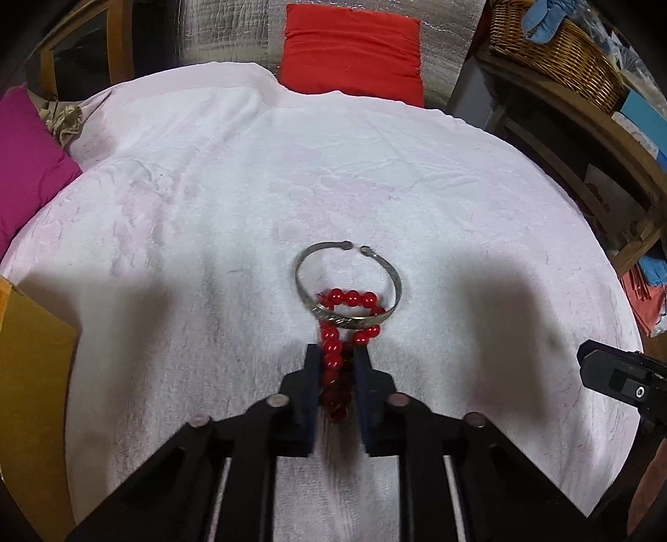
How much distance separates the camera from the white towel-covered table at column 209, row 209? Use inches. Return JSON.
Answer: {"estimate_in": 6.8}
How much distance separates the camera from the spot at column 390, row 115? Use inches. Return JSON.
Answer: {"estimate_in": 14.3}
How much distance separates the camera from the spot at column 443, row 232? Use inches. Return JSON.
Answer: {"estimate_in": 7.4}
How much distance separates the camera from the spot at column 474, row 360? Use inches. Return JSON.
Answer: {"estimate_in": 5.3}
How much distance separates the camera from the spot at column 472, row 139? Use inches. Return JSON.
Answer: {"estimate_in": 15.2}
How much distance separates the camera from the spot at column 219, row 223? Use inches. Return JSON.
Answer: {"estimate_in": 6.6}
